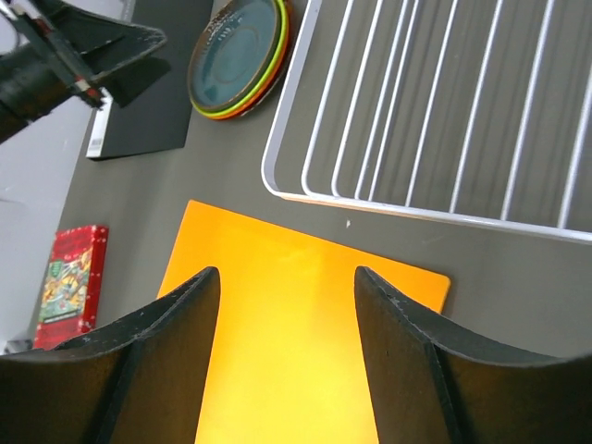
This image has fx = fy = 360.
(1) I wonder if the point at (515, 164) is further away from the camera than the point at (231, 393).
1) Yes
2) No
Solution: 2
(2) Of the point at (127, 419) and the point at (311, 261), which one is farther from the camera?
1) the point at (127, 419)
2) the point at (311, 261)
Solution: 2
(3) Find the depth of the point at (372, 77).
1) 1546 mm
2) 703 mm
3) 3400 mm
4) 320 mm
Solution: 4
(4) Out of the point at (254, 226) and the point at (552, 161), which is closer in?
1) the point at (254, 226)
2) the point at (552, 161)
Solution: 2
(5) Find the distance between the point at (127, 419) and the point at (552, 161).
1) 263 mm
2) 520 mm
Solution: 1
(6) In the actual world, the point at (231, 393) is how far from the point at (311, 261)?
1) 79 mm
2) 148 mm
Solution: 2
